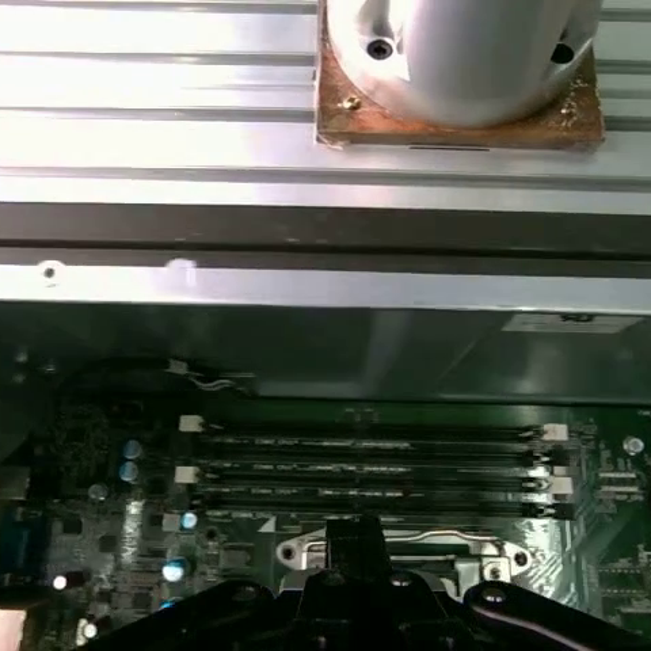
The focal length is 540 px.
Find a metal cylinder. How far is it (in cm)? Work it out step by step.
Position in the image: (442, 61)
Edges: (339, 63), (579, 63)
Apparent size = 579 - 339 = 240 px
Real size ≈ 12.6 cm
Distance from the camera = focal length · real size / apparent size = 540 · 12.6 / 240 = 28.4 cm
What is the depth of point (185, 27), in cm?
32.7
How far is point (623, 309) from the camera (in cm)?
9.1
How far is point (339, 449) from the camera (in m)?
0.230
